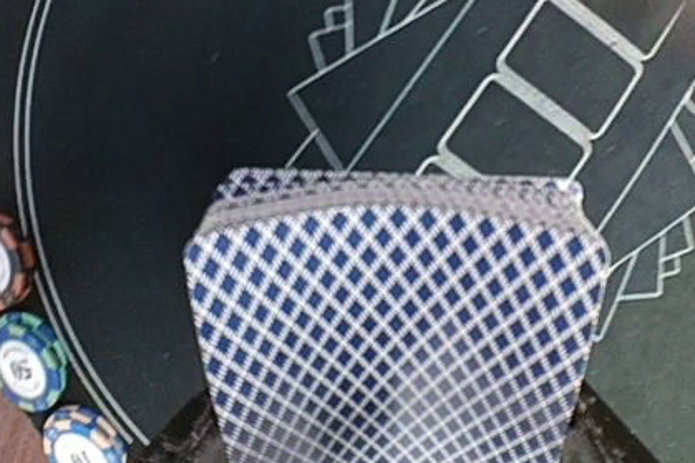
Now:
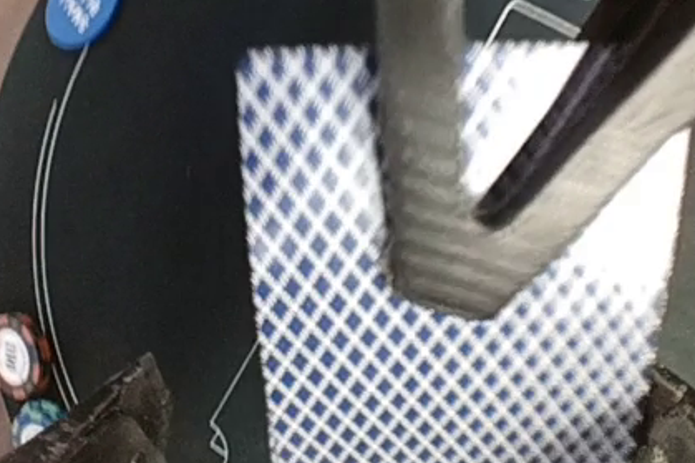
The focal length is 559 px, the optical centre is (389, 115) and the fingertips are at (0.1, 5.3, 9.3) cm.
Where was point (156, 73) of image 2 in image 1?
out of view
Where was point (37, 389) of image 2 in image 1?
[17, 301]
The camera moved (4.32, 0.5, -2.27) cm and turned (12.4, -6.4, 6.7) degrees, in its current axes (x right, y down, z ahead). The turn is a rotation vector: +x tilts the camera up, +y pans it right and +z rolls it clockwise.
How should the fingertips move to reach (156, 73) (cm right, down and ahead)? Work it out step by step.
Match in image 1: out of view, so can't triangulate
Depth by eye ≈ 23.4 cm
Right of the camera ≈ -10.4 cm
Down from the camera ≈ -1.9 cm
From the fingertips = (right, down, depth) - fingertips = (-10.4, -1.9, 23.4) - (0.1, 5.3, 9.3) = (-10.5, -7.2, 14.1) cm
If I closed now, would that point be between the fingertips? no
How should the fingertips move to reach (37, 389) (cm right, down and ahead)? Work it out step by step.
Match in image 1: (17, 301)
Lens distortion: too large to triangulate
Depth by eye ≈ 20.4 cm
Right of the camera ≈ -16.5 cm
Down from the camera ≈ 12.7 cm
From the fingertips = (right, down, depth) - fingertips = (-16.5, 12.7, 20.4) - (0.1, 5.3, 9.3) = (-16.6, 7.4, 11.1) cm
If I closed now, would that point be between the fingertips? no
